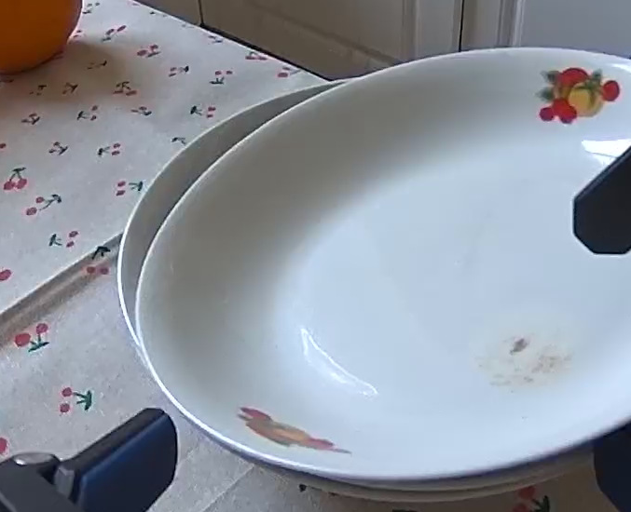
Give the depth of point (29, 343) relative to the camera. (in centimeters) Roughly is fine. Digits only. 23
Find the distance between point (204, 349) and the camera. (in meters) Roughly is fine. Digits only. 0.17
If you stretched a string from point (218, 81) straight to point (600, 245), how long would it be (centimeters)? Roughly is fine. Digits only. 25
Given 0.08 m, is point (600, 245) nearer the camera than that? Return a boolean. False
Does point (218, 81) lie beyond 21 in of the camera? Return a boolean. False
